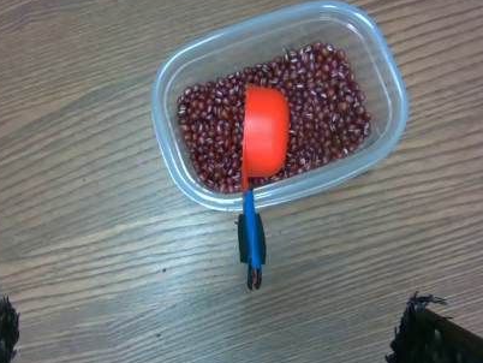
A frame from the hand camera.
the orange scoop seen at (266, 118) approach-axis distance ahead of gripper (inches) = 7
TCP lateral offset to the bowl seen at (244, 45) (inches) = right by 1
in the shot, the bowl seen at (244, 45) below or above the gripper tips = above
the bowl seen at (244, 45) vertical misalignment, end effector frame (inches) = up by 2
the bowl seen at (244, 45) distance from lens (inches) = 11
